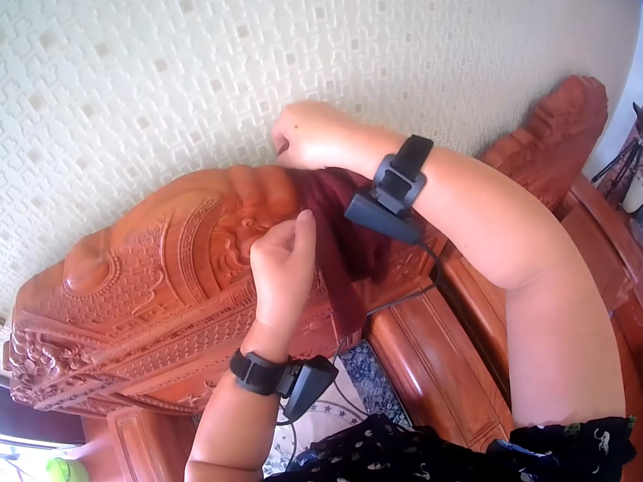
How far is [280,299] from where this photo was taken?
249 millimetres

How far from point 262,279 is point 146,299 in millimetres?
137

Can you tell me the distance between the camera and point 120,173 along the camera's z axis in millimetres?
235

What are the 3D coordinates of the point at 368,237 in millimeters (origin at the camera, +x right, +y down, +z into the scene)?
(49, -4, 298)

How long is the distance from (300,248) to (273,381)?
0.128 metres

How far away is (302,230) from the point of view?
26.9 cm

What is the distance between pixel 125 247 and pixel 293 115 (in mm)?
195

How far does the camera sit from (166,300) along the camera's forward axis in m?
0.278

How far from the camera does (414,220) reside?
0.840 feet

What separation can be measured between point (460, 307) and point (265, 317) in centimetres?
68.4

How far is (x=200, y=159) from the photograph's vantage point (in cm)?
27.9

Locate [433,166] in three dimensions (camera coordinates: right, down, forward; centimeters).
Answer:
(8.1, -5.5, 19.2)

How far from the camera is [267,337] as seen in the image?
24.4 cm

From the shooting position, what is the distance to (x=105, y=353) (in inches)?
11.43

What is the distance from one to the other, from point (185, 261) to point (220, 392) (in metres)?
0.132

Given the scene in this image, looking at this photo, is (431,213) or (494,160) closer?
(431,213)

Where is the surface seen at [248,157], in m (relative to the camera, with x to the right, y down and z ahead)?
(-0.082, -0.098, 0.312)

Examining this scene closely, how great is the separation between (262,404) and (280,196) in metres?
0.201

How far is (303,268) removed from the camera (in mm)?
258
